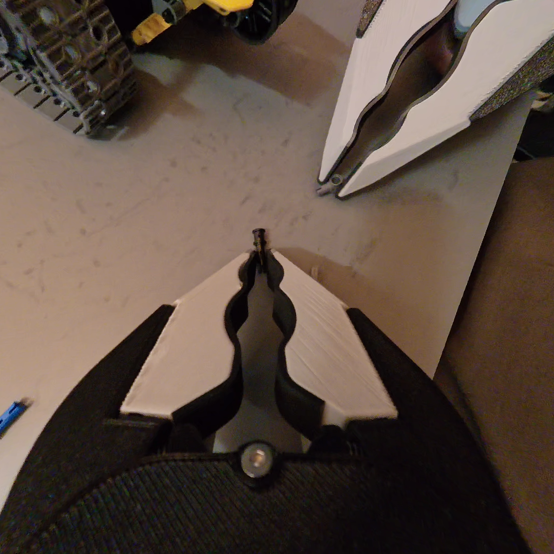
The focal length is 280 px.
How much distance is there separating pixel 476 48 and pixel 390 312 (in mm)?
124

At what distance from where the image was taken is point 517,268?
18.0 centimetres

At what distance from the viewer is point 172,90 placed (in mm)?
170

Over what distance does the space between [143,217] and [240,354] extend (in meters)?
0.107

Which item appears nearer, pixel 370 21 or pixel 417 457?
pixel 417 457

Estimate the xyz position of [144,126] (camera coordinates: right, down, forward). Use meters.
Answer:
(-0.078, -0.087, 0.160)

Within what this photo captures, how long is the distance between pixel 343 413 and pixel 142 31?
209 millimetres

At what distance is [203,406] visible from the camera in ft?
0.210

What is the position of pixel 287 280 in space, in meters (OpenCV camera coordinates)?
(0.003, 0.002, 0.110)

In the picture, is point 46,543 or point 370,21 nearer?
point 46,543

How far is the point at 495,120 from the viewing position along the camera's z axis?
0.225 meters

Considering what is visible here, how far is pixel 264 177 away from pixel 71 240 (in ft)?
0.360

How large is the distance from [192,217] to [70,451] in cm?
12.1

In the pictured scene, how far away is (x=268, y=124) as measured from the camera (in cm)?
17.9

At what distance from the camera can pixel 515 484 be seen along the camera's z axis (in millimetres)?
139

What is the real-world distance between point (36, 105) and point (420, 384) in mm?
217

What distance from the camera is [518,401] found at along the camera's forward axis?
0.488 ft

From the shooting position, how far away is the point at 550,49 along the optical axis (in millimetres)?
117

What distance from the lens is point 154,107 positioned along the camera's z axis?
0.164 metres

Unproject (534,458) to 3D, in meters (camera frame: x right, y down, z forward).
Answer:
(0.121, 0.086, 0.138)

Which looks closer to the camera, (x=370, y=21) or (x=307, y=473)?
(x=307, y=473)
